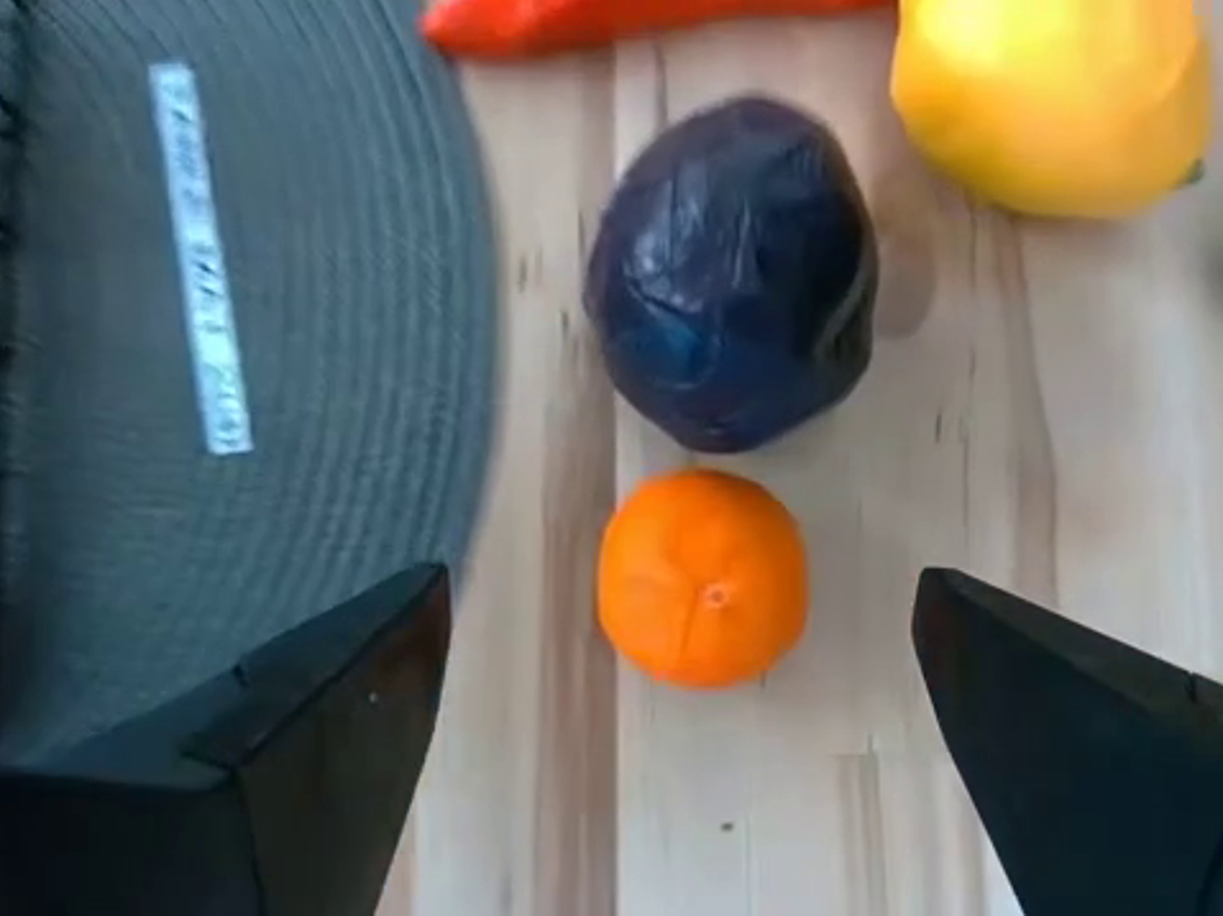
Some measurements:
**Planning a pinch grasp on the orange near (699, 576): how wide is it?
A) 7.5 centimeters
B) 4.1 centimeters**
B

